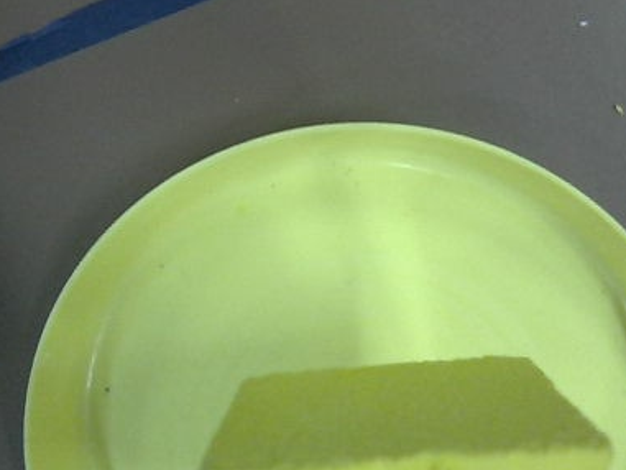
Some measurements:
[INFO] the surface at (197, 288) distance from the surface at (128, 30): 0.077 metres
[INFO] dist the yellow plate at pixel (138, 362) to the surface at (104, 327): 0.015 metres
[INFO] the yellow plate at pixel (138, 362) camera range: 0.237 metres
